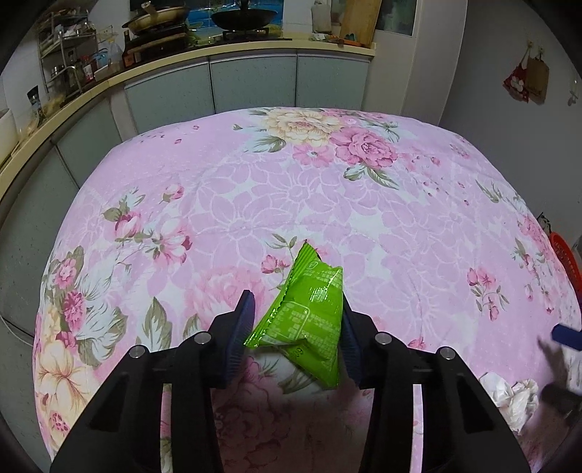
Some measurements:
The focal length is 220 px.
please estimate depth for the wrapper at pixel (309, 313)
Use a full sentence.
Looking through the camera, the wrapper at pixel (309, 313) is about 0.092 meters away.
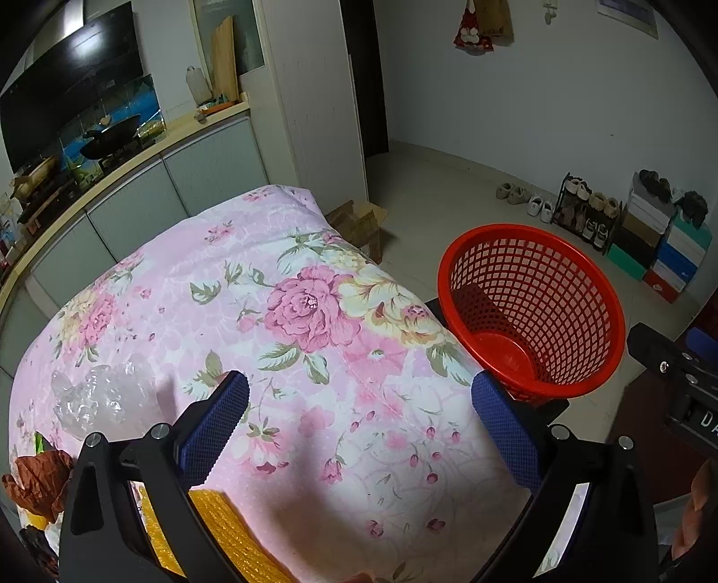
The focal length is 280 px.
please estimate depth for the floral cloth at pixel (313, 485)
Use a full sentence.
Looking through the camera, the floral cloth at pixel (313, 485) is about 0.128 meters away.
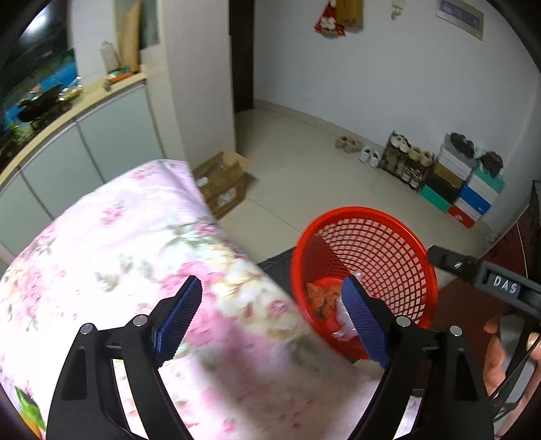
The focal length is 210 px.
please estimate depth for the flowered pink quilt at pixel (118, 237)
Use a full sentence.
Looking through the camera, the flowered pink quilt at pixel (118, 237) is about 0.215 meters away.
